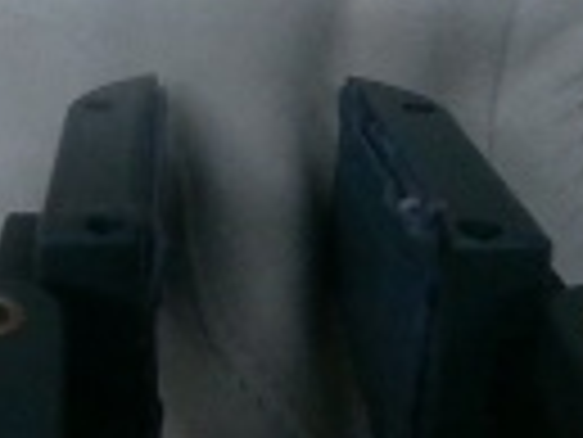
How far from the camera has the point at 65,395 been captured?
63mm

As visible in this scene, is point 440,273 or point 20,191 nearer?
point 440,273

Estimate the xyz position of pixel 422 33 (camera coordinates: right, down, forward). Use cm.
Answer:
(1.3, -1.9, 10.1)

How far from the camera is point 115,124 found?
0.087 meters

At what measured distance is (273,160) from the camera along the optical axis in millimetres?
96

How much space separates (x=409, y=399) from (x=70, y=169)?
32 millimetres

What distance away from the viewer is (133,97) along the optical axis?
0.091 m

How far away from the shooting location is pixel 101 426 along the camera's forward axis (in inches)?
2.97

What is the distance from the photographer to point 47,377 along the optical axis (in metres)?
0.063

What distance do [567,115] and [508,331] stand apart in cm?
3.7

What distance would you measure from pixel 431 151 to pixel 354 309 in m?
0.017

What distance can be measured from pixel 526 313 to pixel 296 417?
0.085ft

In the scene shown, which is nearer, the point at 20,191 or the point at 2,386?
the point at 2,386

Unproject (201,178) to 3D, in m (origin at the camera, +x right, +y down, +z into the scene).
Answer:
(-0.009, -0.004, 0.095)

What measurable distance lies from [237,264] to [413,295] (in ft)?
0.076

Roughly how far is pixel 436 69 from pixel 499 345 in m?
0.035

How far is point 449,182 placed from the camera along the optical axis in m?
0.078

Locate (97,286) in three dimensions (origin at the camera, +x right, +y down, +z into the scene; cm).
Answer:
(-1.4, 0.5, 7.2)

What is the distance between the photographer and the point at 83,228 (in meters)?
0.073

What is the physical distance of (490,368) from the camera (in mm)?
77
